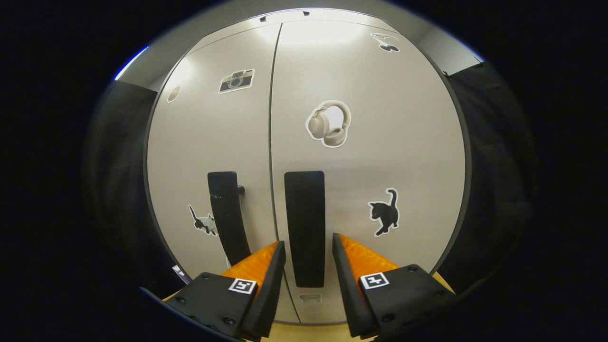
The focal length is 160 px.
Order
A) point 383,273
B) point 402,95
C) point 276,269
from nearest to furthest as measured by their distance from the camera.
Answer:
point 383,273 < point 276,269 < point 402,95

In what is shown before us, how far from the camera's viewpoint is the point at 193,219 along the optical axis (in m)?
0.171

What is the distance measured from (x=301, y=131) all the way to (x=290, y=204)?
0.275 ft

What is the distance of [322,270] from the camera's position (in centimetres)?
12.5

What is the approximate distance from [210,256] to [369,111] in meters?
0.321

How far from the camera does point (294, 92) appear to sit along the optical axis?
14.8 cm

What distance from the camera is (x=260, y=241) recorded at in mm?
162

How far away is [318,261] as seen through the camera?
125 millimetres

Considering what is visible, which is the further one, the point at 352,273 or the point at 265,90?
the point at 265,90

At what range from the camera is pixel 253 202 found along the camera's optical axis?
0.523 feet

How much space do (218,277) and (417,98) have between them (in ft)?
0.921

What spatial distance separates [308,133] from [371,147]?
6.7 centimetres

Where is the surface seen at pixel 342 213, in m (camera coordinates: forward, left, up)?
(0.153, -0.040, -0.046)

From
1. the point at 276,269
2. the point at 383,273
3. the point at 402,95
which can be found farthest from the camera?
the point at 402,95

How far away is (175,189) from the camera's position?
17.3cm

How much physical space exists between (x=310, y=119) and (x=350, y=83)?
0.240 ft

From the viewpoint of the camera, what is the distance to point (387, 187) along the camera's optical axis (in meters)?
0.146

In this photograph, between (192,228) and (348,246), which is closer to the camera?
(348,246)

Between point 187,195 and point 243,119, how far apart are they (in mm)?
145

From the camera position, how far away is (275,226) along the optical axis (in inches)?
6.26

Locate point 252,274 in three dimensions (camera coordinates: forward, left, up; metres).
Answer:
(0.079, 0.036, -0.078)

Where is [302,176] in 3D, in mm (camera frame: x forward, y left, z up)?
(116, 2, -2)

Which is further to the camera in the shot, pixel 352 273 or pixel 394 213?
pixel 394 213
